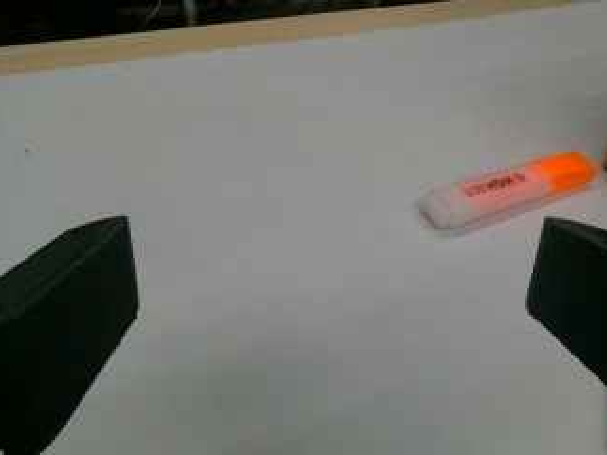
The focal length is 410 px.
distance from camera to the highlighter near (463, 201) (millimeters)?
I'd estimate 227 mm.
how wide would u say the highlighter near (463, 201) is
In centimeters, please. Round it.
2 cm
